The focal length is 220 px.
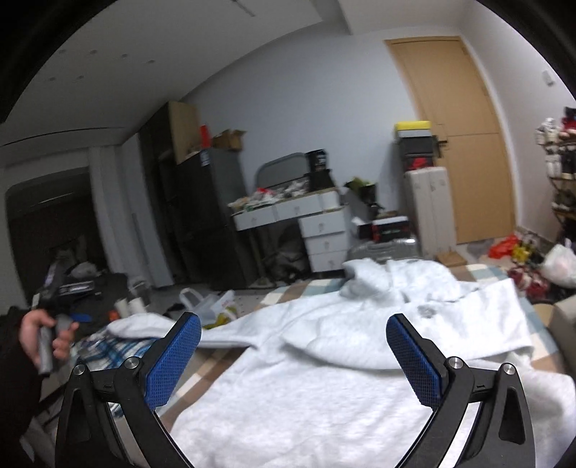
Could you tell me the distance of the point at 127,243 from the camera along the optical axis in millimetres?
2421

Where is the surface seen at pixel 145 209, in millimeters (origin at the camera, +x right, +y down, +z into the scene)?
(-1921, -507, 2346)

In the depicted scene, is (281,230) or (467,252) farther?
(281,230)

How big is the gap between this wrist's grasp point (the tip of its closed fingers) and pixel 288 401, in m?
0.199

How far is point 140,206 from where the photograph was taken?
2.355 metres

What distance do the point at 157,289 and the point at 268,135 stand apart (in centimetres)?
248.0

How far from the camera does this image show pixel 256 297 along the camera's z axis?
5.792ft

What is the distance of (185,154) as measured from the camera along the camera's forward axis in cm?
204.1

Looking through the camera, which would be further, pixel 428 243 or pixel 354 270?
pixel 428 243

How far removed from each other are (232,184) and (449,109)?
215.8 centimetres

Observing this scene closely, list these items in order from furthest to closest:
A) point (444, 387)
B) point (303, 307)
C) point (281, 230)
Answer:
point (281, 230) > point (303, 307) > point (444, 387)

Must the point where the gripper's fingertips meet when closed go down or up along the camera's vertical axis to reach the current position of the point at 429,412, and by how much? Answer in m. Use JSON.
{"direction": "down", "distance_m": 0.145}

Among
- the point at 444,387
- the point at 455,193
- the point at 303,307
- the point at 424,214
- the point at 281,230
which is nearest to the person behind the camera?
the point at 444,387

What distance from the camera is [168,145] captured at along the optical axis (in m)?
1.968

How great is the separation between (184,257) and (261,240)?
94.0cm

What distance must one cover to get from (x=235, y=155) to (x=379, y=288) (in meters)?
2.124

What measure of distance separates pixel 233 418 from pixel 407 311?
32.6 cm

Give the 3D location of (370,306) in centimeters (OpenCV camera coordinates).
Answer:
(15.5, 11.8, 42.6)

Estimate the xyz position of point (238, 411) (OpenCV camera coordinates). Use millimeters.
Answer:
(-76, 217, 232)

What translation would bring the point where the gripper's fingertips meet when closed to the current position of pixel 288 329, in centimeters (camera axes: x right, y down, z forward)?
(-1.3, 11.4, 26.9)

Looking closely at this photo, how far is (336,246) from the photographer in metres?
1.589

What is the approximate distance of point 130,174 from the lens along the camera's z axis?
2328mm

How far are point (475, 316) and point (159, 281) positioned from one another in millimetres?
3160

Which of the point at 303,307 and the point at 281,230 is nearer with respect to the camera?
the point at 303,307

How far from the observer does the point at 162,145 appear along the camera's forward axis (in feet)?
6.574

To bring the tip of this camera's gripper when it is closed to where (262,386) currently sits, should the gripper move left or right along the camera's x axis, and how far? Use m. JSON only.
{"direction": "left", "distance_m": 0.049}

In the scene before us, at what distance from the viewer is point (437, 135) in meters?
1.426
